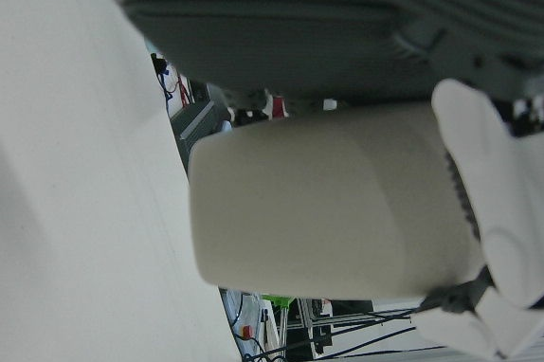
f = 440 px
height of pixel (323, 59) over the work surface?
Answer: Pixel (323, 59) is 218 mm above the work surface.
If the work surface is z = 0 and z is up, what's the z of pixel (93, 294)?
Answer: Measured up from the work surface, pixel (93, 294) is at 0 mm.
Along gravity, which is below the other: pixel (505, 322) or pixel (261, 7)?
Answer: Of pixel (505, 322) and pixel (261, 7), pixel (261, 7) is lower.
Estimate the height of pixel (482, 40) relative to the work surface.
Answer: Pixel (482, 40) is 242 mm above the work surface.
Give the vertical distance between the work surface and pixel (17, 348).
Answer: Relative to the work surface, the height of pixel (17, 348) is 0 mm.
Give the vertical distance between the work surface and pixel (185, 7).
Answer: Relative to the work surface, the height of pixel (185, 7) is 194 mm.
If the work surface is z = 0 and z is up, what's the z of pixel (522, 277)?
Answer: Relative to the work surface, the height of pixel (522, 277) is 251 mm.
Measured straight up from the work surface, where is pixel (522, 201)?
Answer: Relative to the work surface, the height of pixel (522, 201) is 250 mm.
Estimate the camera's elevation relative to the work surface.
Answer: The camera is 217 mm above the work surface.
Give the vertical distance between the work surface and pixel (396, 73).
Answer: Measured up from the work surface, pixel (396, 73) is at 233 mm.
